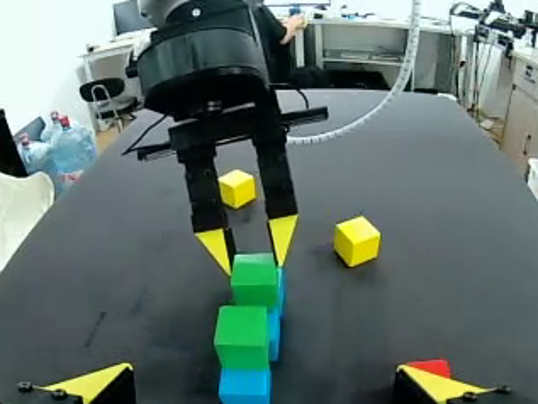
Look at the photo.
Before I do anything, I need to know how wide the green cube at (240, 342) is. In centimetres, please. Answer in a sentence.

From the image, the width of the green cube at (240, 342) is estimated at 3.2 centimeters.

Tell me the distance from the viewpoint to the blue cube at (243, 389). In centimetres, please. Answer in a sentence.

From the viewpoint of this photo, the blue cube at (243, 389) is 21.0 centimeters away.

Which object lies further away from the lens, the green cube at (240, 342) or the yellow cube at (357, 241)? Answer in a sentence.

Of the green cube at (240, 342) and the yellow cube at (357, 241), the one sitting further away is the yellow cube.

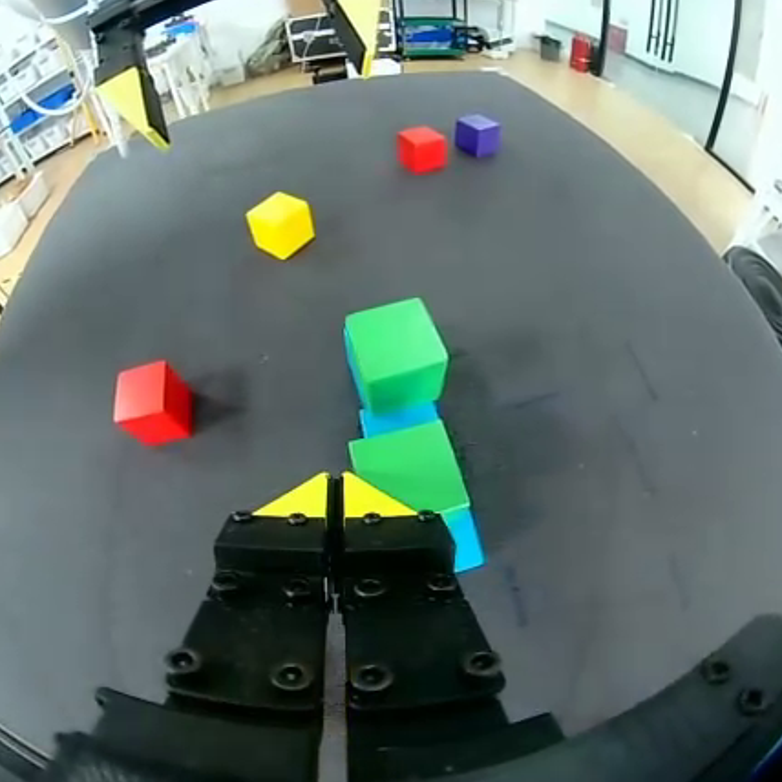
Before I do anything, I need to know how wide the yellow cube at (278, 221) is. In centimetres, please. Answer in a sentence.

From the image, the width of the yellow cube at (278, 221) is estimated at 4.3 centimeters.

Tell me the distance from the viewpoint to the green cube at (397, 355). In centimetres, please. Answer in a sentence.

From the viewpoint of this photo, the green cube at (397, 355) is 13.2 centimeters away.

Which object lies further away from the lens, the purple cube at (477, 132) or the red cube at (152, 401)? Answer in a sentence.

Of the purple cube at (477, 132) and the red cube at (152, 401), the one sitting further away is the purple cube.

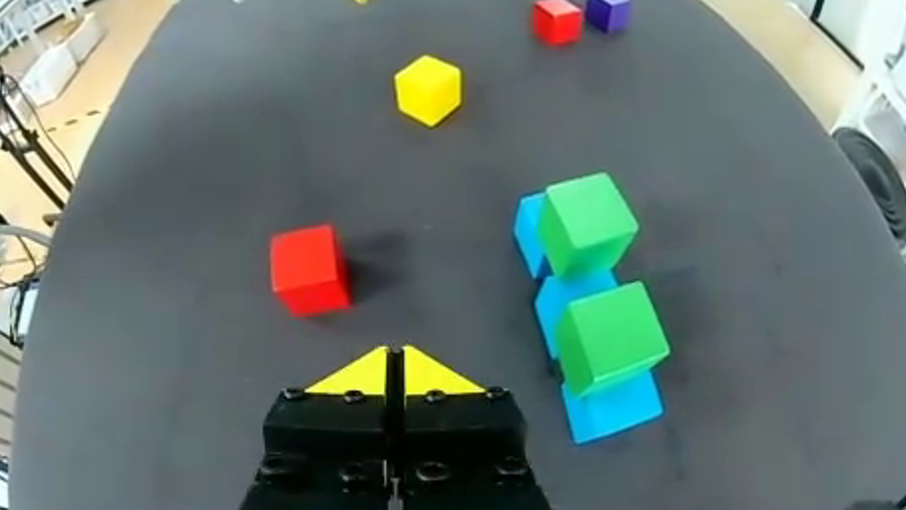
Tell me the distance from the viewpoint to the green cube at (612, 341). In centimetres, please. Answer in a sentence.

From the viewpoint of this photo, the green cube at (612, 341) is 11.9 centimeters away.

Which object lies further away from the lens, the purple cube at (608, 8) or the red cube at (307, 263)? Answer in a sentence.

Of the purple cube at (608, 8) and the red cube at (307, 263), the one sitting further away is the purple cube.

